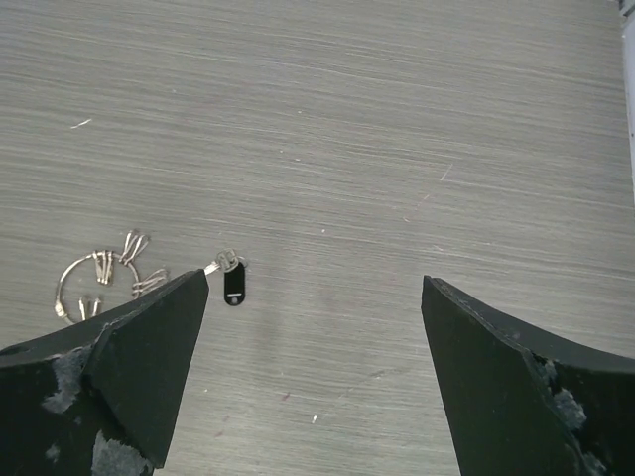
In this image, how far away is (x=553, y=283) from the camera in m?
0.440

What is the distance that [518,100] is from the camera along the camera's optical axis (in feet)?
1.657

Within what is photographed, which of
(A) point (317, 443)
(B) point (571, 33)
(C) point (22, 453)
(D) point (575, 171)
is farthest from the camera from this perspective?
(B) point (571, 33)

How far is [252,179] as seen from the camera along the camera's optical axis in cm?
44.6

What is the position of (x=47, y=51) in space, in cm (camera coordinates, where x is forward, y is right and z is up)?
(47.1, -33.3, 22.9)

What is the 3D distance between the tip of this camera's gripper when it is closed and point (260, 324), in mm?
270

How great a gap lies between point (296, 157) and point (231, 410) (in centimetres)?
28.1

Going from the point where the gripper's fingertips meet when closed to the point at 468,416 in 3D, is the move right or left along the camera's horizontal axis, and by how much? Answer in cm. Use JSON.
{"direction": "right", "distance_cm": 4.3}

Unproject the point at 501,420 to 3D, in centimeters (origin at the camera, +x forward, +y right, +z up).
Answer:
(8.6, 4.1, -4.1)

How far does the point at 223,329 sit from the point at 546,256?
1.222 ft

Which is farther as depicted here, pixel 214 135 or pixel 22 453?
pixel 214 135

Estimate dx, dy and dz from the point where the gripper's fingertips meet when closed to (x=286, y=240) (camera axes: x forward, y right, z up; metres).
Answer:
(0.280, -0.033, 0.015)

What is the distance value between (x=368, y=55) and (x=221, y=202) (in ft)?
0.899

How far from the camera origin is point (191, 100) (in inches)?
18.41

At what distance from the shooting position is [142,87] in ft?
1.534

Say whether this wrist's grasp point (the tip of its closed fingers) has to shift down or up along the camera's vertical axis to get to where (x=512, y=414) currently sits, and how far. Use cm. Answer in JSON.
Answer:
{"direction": "down", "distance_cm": 1.9}

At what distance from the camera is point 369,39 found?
513mm

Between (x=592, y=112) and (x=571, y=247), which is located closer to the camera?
(x=571, y=247)

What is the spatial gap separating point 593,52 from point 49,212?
2.383 feet

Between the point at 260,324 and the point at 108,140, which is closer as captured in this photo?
the point at 260,324

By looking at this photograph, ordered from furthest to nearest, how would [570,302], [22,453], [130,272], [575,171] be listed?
[575,171] > [570,302] > [130,272] > [22,453]

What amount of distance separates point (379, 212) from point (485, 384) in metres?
0.360

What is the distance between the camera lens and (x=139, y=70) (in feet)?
1.553

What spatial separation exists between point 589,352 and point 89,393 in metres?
0.101

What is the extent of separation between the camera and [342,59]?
501 mm

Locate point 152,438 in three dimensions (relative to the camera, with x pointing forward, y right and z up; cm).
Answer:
(10.4, -4.5, -5.5)

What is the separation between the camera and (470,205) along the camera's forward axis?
458mm
